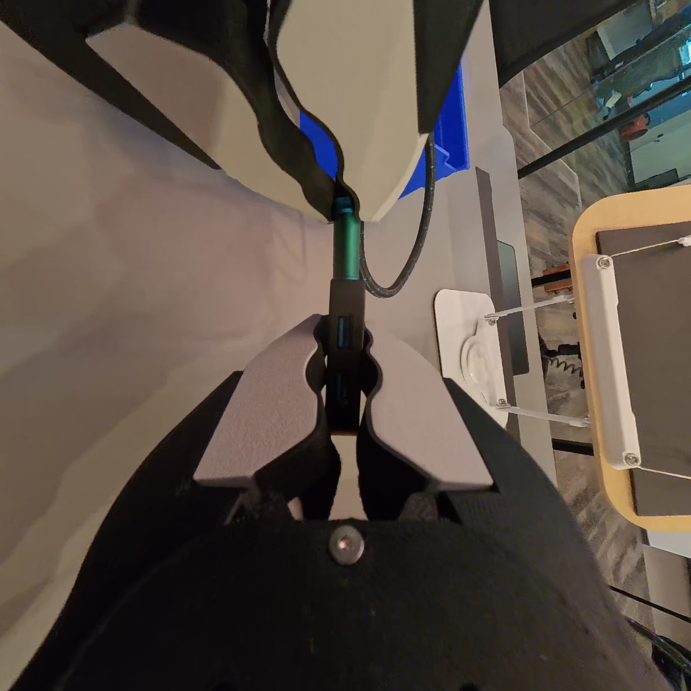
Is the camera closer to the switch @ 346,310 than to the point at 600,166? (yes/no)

Yes.

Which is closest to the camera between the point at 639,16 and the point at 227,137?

The point at 227,137.

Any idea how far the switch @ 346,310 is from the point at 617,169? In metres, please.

7.248 m.

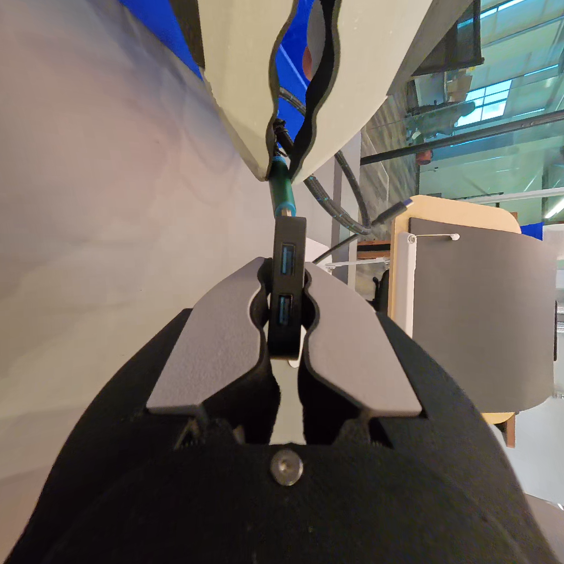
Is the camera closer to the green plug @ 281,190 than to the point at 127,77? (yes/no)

Yes.

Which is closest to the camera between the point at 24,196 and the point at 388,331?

The point at 388,331.

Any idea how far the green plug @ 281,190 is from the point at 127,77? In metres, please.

0.205 m.

